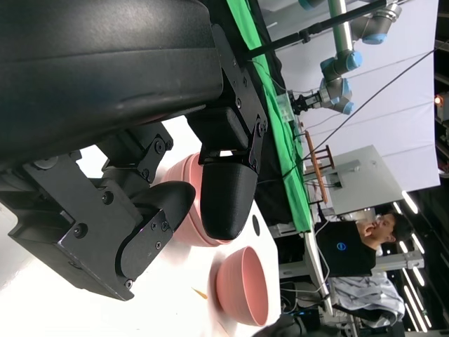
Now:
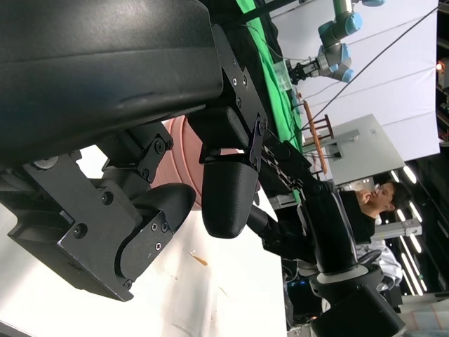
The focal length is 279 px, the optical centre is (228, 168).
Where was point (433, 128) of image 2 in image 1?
[433, 159]
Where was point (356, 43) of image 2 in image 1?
[356, 76]
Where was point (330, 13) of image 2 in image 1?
[332, 50]
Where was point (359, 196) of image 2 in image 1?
[360, 227]
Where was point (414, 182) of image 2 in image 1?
[415, 212]
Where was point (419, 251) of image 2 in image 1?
[423, 284]
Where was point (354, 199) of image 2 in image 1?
[355, 228]
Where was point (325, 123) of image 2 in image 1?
[326, 153]
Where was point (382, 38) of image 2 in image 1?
[382, 73]
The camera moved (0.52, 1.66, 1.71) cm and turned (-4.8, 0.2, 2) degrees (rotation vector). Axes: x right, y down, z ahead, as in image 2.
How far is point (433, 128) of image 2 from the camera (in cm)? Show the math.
In image 1: (433, 159)
Lens distortion: small
With the camera's turn undone = (433, 159) rotated by (4.8, -0.2, -2) degrees = (432, 128)
Disparity in x = 432 − 433 = -1 px, too small to triangulate
Depth ≈ 247.8 cm
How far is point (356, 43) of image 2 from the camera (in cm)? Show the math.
In image 1: (356, 76)
Lens distortion: small
With the camera's turn undone = (356, 76) rotated by (4.8, -0.2, -2) degrees = (355, 45)
Disparity in y = 45 − 43 = 2 px, too small to triangulate
Depth ≈ 213.6 cm
